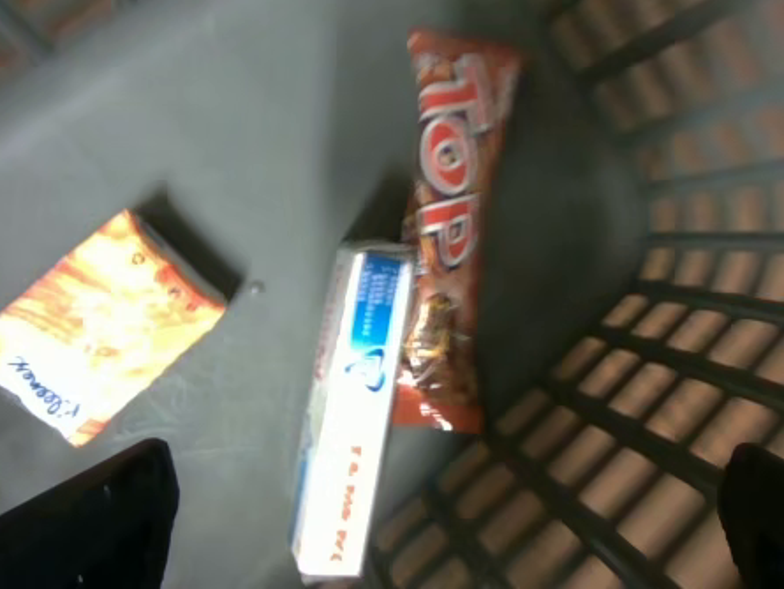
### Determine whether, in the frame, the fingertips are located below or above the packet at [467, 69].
below

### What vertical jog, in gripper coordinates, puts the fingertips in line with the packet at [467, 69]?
41 mm up

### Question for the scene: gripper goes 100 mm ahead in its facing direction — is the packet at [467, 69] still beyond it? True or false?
true

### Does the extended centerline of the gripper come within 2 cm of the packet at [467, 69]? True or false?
false

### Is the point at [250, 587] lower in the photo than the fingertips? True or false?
true

